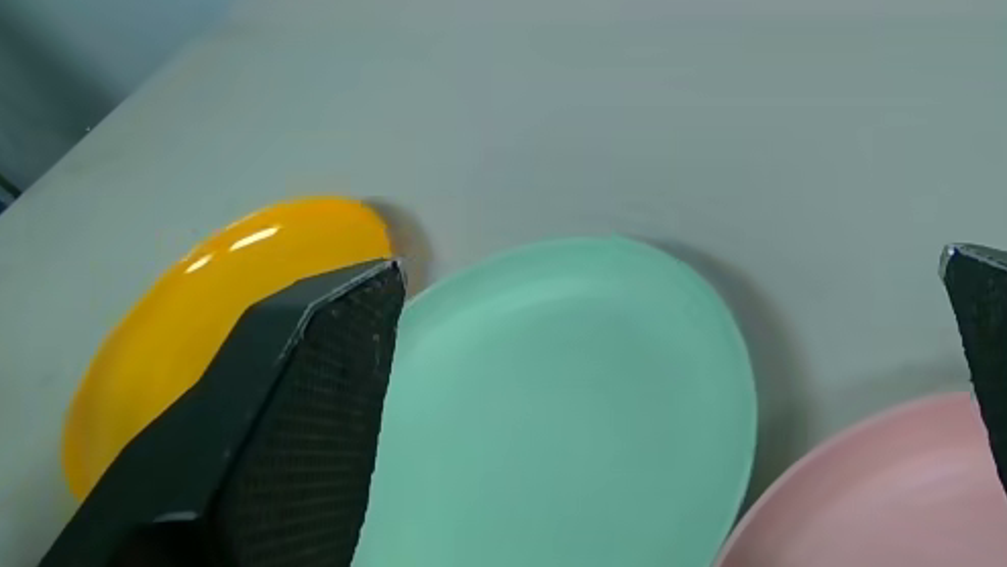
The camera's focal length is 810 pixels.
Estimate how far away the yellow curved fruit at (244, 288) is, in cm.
41.2
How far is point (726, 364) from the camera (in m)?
0.292
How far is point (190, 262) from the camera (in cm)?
48.4
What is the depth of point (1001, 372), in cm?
8.9
